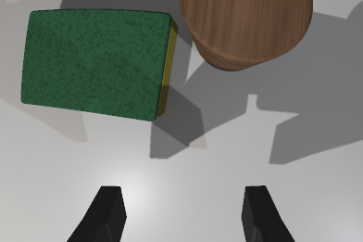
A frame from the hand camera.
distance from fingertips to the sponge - 10 cm
